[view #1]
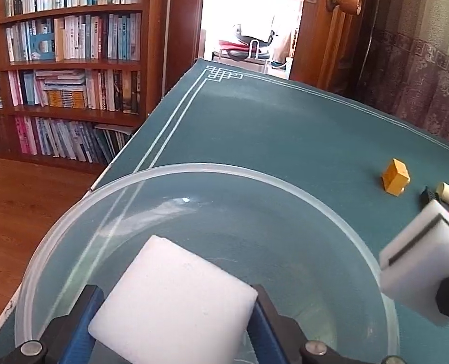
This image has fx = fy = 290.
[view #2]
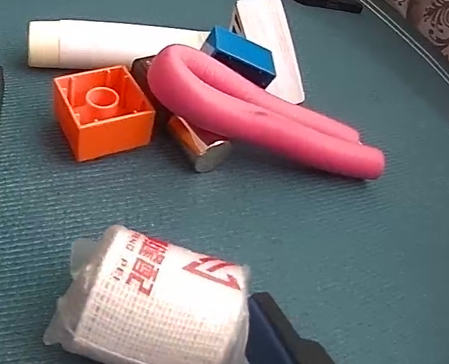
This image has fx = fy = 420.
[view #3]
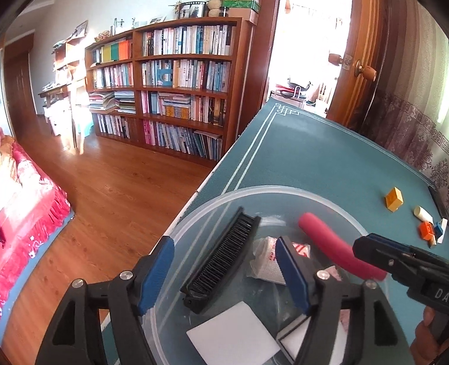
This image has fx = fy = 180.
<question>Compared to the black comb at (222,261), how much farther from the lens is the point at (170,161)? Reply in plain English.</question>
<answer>My estimate is 126.2 cm.</answer>
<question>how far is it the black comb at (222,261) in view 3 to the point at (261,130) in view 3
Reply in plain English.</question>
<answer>Looks like 27.8 cm.</answer>
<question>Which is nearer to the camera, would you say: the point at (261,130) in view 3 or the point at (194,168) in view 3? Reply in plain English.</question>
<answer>It looks like the point at (261,130) in view 3 is nearer.</answer>
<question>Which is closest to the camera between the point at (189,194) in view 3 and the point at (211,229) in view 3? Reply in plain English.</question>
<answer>I'd say the point at (211,229) in view 3.</answer>
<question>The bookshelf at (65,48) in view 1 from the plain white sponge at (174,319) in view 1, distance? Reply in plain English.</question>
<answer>Straight line: 132.8 cm.</answer>
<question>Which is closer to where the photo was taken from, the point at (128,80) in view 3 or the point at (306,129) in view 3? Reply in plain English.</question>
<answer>Closer: the point at (306,129) in view 3</answer>
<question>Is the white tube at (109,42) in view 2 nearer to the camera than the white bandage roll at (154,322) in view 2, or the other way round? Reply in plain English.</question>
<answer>I'd say the white bandage roll.</answer>
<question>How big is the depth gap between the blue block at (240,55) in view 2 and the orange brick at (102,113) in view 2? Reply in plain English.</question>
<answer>Around 2.5 cm, I think.</answer>
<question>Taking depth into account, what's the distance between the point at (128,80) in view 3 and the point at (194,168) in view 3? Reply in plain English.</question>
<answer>About 95.4 cm, straight-line.</answer>
